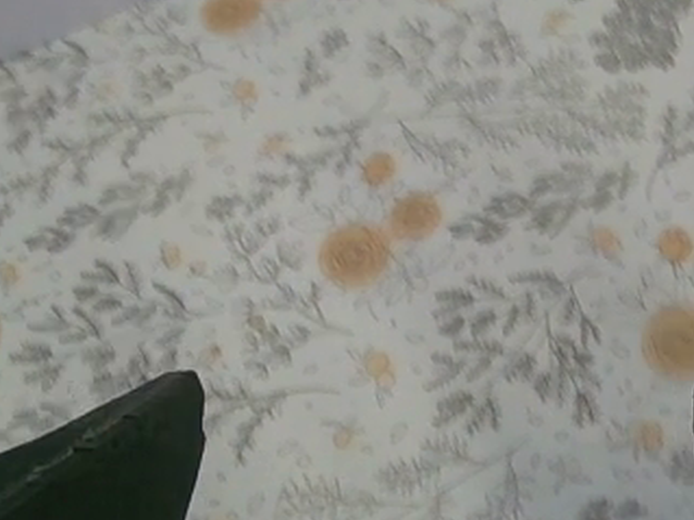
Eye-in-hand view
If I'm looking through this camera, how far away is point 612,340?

approximately 0.424 m

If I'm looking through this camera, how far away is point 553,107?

approximately 0.489 m

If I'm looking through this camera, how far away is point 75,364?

approximately 0.489 m

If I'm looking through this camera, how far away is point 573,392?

approximately 0.418 m

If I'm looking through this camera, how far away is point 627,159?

approximately 0.465 m

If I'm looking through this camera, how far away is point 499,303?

approximately 0.447 m

